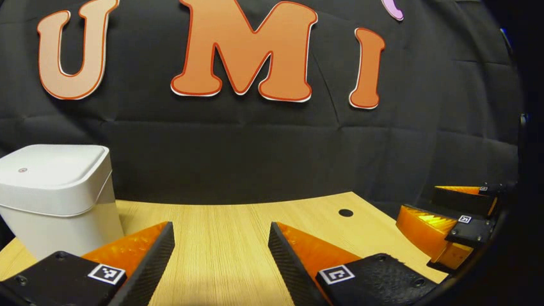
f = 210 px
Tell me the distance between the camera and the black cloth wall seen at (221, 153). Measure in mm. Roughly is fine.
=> about 531 millimetres
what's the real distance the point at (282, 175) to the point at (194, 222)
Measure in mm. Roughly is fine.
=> about 301 millimetres
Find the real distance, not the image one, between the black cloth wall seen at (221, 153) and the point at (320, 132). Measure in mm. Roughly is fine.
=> about 298 millimetres
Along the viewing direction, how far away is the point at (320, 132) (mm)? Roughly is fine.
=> about 597 millimetres
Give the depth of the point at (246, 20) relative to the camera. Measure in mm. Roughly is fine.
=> about 385 millimetres
